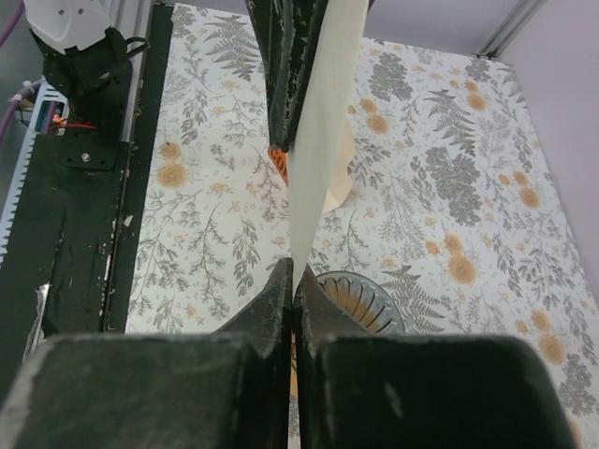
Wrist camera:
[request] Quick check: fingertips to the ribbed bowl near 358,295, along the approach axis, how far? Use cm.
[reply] 8.6 cm.
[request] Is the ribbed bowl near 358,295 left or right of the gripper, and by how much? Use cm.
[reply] Right 6.0 cm.
